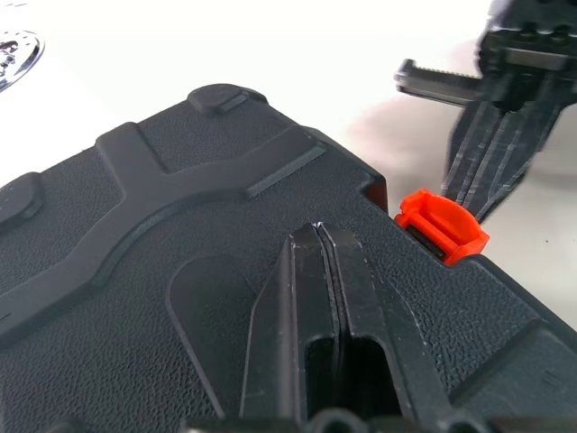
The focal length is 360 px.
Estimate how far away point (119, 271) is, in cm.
10.6
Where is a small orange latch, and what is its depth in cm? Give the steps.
Pixel: (442, 225)
Opposite edges: (408, 196), (476, 254)
Size in pixels = sqrt((476 - 408)**2 + (254 - 196)**2) = 89 px
Actual size ~ 2.5 cm
Depth = focal length * actual size / size in pixels = 360 * 2.5 / 89 = 10.1 cm
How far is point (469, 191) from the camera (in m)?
0.128
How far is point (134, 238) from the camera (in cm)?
11.1
